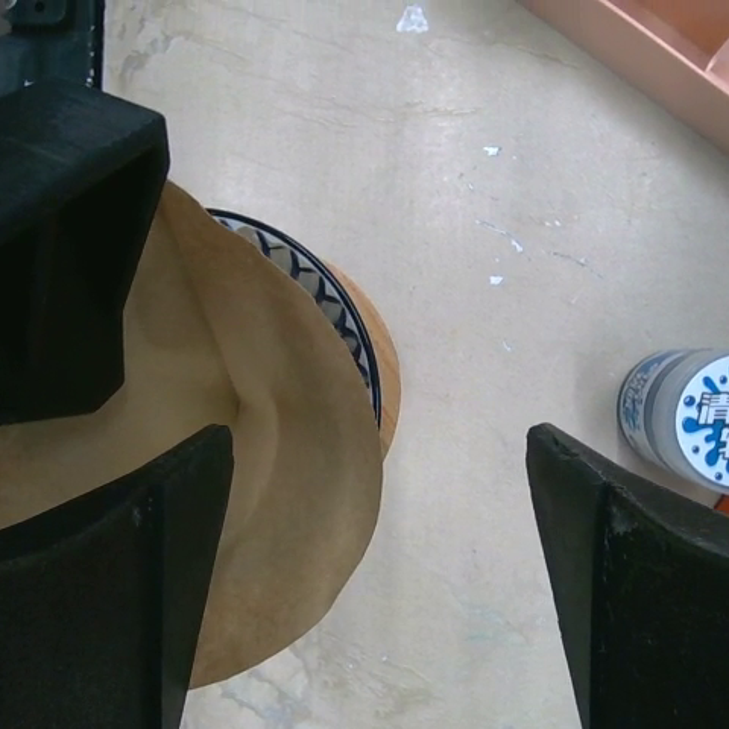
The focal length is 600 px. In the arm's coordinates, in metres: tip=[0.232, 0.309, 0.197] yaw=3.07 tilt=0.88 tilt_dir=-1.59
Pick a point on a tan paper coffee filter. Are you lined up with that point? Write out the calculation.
Tan paper coffee filter: at (268, 456)
Going straight down, the gripper lands at: (379, 435)
Gap right in the image: about -0.024 m
Gap up in the image: about -0.003 m
Image right, in the arm's axes = (cos(yaw), sin(yaw)) = (cos(3.07), sin(3.07)) = (-0.997, 0.072)
Image up, in the arm's axes = (-sin(yaw), cos(yaw)) = (-0.072, -0.997)
Move = gap right * image right + gap up * image up = -0.024 * (-0.997, 0.072) + (-0.003) * (-0.072, -0.997) = (0.024, 0.001) m
New position = tip + move = (0.232, 0.309) + (0.024, 0.001) = (0.256, 0.310) m
Length of the move = sqrt(0.024^2 + 0.001^2) = 0.024 m
Lined up (within 0.02 m)? 0.024 >= 0.02, so no
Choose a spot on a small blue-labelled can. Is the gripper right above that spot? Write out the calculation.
Small blue-labelled can: at (716, 416)
Going straight down, the gripper lands at: (379, 435)
Gap right in the image: about 0.138 m
Gap up in the image: about -0.006 m, ignoring height (the point only appears above the landing spot because of the viewpoint)
Image right, in the arm's axes = (cos(yaw), sin(yaw)) = (cos(3.07), sin(3.07)) = (-0.997, 0.072)
Image up, in the arm's axes = (-sin(yaw), cos(yaw)) = (-0.072, -0.997)
Move = gap right * image right + gap up * image up = 0.138 * (-0.997, 0.072) + (-0.006) * (-0.072, -0.997) = (-0.137, 0.016) m
New position = tip + move = (0.232, 0.309) + (-0.137, 0.016) = (0.095, 0.325) m
Length of the move = sqrt((-0.137)^2 + 0.016^2) = 0.138 m
Lined up (within 0.02 m)? 0.138 >= 0.02, so no
